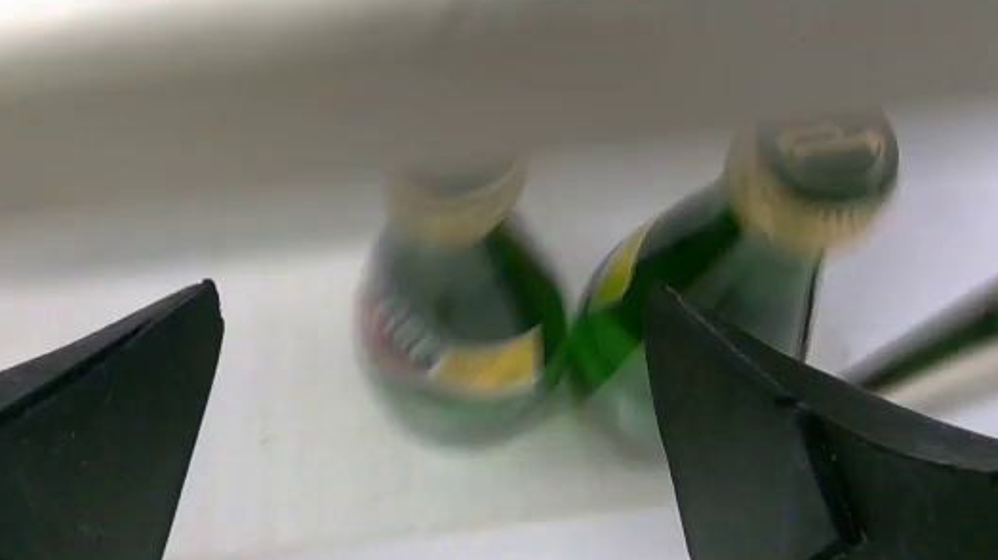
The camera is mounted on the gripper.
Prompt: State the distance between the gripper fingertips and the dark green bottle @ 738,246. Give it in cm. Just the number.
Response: 6.7

